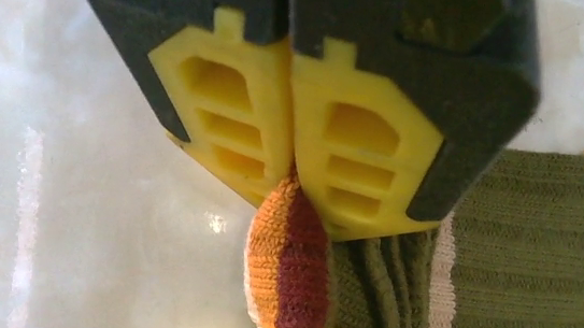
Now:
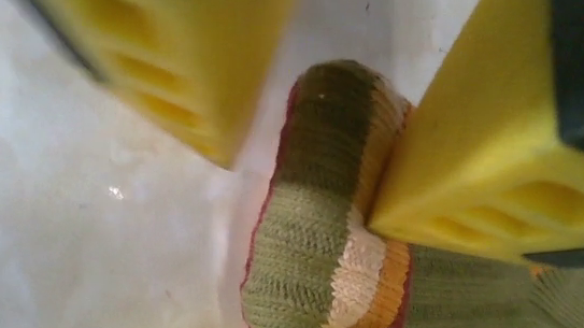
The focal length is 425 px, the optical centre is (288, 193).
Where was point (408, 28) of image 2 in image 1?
[554, 37]
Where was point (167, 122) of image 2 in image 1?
moved
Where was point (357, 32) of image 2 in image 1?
hidden
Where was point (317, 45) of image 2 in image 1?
hidden
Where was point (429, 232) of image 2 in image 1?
moved
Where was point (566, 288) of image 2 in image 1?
out of view
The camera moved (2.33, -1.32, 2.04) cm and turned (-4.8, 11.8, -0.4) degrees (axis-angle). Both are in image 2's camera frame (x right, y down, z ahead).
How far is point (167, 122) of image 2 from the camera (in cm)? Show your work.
Same point in image 1: it moved, so can't triangulate
Depth by eye ≈ 7.0 cm
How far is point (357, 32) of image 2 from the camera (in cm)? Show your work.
Same point in image 1: hidden, so can't triangulate
Depth by eye ≈ 12.7 cm
